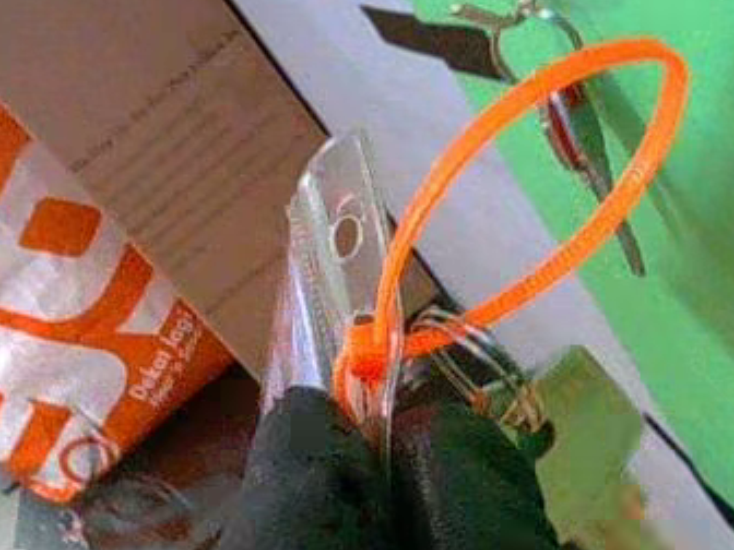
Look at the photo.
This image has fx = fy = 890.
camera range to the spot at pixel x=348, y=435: 80 millimeters
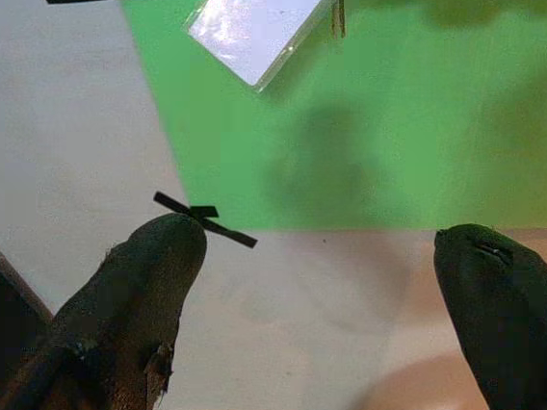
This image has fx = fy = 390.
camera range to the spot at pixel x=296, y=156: 372 millimeters
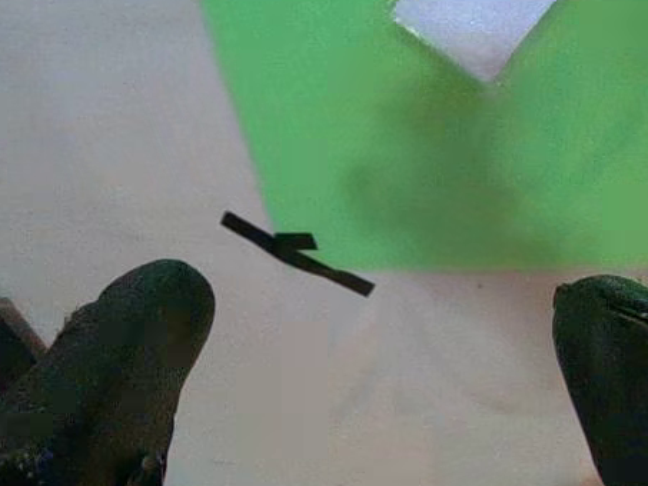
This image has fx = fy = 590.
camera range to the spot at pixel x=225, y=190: 420 millimeters
